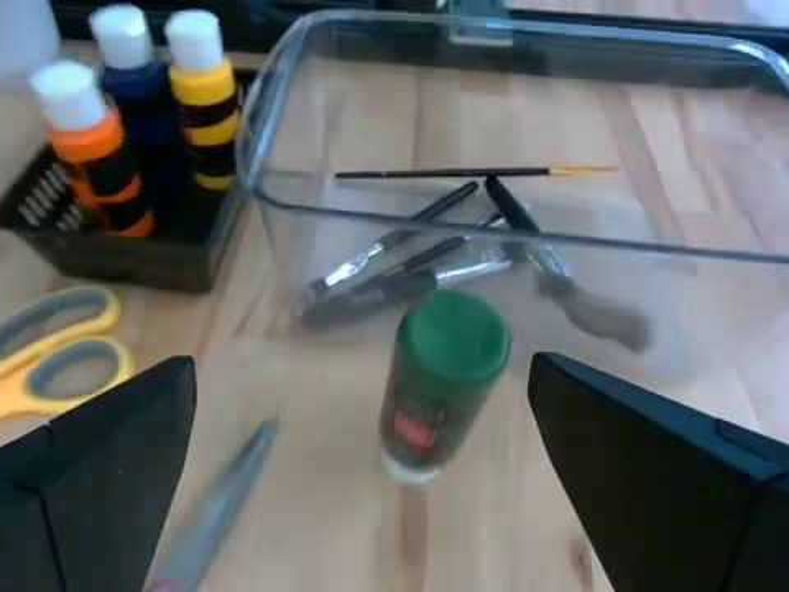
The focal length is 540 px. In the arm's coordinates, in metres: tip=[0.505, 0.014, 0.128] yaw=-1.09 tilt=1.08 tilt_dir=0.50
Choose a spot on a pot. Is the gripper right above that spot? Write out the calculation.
Pot: pixel (449, 375)
Going straight down, the gripper lands at: (363, 560)
Offset right in the image ≈ 0.022 m
Offset up in the image ≈ 0.023 m
Image right, in the arm's axes = (cos(yaw), sin(yaw)) = (cos(-1.09), sin(-1.09)) = (0.462, -0.887)
Image up, in the arm's axes = (-sin(yaw), cos(yaw)) = (0.887, 0.462)
Move = offset right × image right + offset up × image up = 0.022 × (0.462, -0.887) + 0.023 × (0.887, 0.462) = (0.031, -0.009) m
Target = tip + move = (0.505, 0.014) + (0.031, -0.009) = (0.536, 0.005) m
Length of the move = √(0.031² + (-0.009)²) = 0.032 m
Lined up (within 0.02 m)? 0.032 ≥ 0.02, so no
